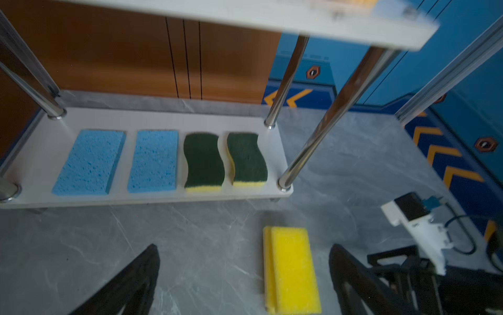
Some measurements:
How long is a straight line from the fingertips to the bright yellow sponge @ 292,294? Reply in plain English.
That's about 24.2 centimetres.
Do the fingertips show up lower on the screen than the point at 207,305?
No.
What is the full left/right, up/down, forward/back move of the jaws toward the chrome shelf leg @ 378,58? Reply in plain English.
Approximately 11.8 centimetres to the right, 8.9 centimetres up and 10.9 centimetres forward.
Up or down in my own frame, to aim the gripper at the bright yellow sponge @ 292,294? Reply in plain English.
In the gripper frame, the vertical direction toward the bright yellow sponge @ 292,294 is down.
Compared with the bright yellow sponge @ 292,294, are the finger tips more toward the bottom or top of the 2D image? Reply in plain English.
The finger tips are nearer the top of the 2D image than the bright yellow sponge @ 292,294.
